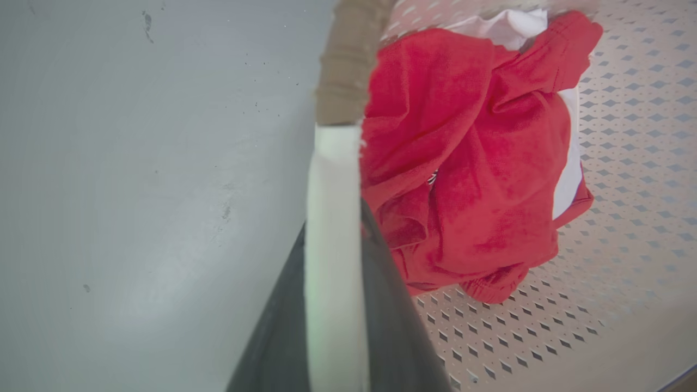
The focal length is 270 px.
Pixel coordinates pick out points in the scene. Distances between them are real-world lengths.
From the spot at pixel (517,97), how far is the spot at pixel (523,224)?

Approximately 8.8 centimeters.

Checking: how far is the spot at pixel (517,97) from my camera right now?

Approximately 17.6 centimeters.

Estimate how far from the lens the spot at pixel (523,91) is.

Approximately 17.4 centimeters.

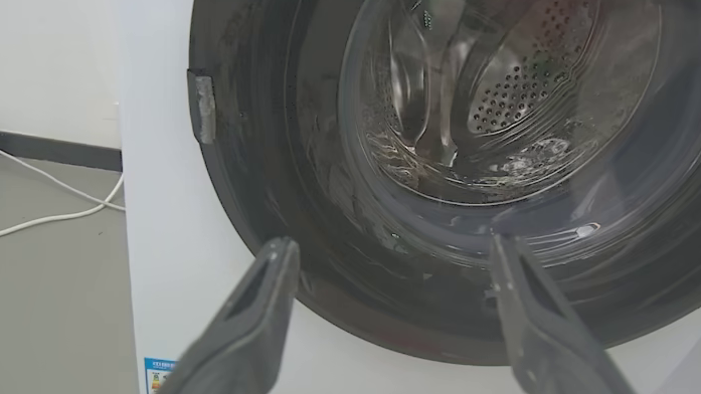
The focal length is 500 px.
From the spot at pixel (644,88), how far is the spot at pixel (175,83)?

Approximately 38.1 centimeters.

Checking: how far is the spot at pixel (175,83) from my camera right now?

Approximately 37.5 centimeters.

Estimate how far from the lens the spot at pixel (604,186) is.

Approximately 44.5 centimeters.

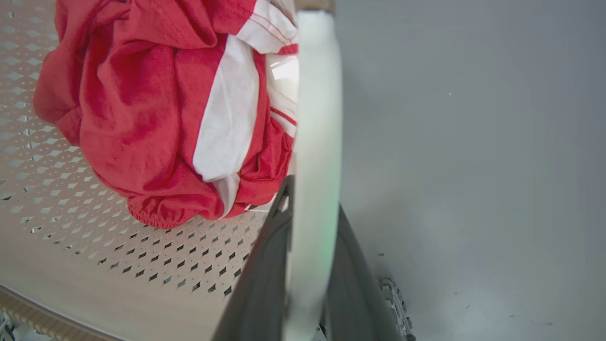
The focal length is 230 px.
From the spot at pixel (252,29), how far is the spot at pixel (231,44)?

Approximately 2.1 centimeters.

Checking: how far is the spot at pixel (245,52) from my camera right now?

Approximately 19.1 centimeters.

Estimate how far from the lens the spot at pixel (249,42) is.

Approximately 18.6 centimeters.

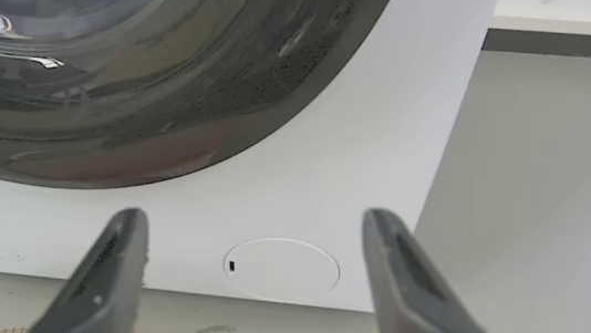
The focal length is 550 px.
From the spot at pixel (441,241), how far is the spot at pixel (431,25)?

Approximately 41.2 centimeters.

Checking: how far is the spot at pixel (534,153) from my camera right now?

Approximately 84.3 centimeters.

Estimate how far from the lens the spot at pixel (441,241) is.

Approximately 70.6 centimeters.

